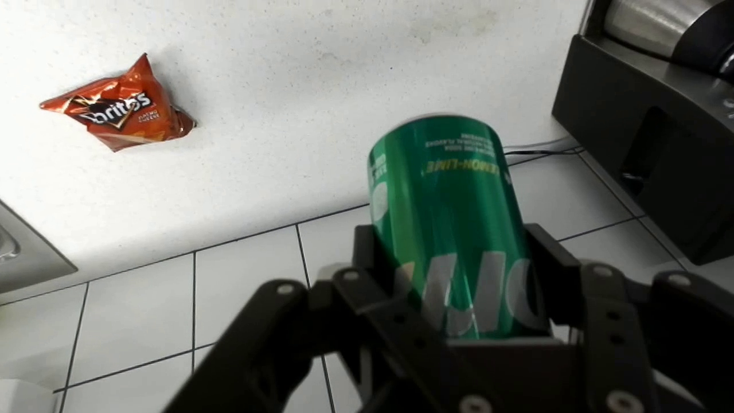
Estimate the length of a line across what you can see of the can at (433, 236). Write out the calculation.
True size ≈ 4.8 cm
Endpoints: (386, 250), (519, 213)
Size in pixels = √((519 - 386)² + (250 - 213)²) = 138 px
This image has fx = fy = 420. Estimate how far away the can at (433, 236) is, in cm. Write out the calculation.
Distance = focal length · true size / size in pixels = 420 · 4.8 / 138 = 14.6 cm
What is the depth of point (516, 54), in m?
0.681
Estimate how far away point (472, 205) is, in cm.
13.6
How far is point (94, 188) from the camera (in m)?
0.652
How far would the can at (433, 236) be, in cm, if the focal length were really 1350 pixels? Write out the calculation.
Distance = focal length · true size / size in pixels = 1350 · 4.8 / 138 = 47.0 cm
